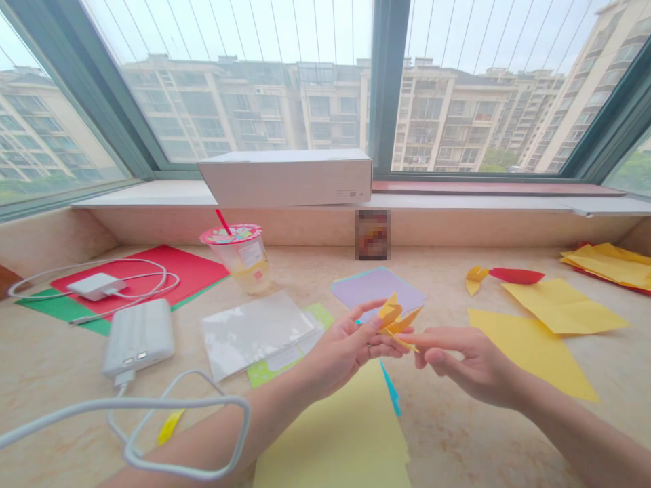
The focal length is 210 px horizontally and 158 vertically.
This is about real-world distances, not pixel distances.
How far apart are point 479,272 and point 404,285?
6.66 inches

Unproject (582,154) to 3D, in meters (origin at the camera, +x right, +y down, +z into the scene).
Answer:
(0.910, -0.423, 0.595)

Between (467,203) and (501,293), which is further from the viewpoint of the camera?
(467,203)

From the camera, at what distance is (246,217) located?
2.036 ft

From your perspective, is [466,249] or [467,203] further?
[466,249]

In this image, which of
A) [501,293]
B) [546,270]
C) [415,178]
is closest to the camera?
[501,293]

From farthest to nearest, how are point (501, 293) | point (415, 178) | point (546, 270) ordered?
point (415, 178) > point (546, 270) > point (501, 293)

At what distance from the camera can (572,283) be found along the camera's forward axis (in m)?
0.396

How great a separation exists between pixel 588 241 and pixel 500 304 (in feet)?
1.579

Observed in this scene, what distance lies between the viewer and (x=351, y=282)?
0.485 metres

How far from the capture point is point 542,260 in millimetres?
492

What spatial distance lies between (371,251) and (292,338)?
0.299 meters

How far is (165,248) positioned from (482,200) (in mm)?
922

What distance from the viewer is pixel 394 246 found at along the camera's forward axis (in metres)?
0.624

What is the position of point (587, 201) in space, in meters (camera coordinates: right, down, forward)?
(0.736, -0.160, 0.475)

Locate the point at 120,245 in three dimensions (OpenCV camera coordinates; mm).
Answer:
(-579, 6, 745)

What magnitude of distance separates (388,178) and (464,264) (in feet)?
1.510

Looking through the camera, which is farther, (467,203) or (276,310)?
(467,203)

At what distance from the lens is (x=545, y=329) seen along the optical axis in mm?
309

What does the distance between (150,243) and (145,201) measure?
0.166m

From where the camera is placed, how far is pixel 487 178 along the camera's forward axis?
2.150ft

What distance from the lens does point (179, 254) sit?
674 mm

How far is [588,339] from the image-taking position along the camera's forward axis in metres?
0.281
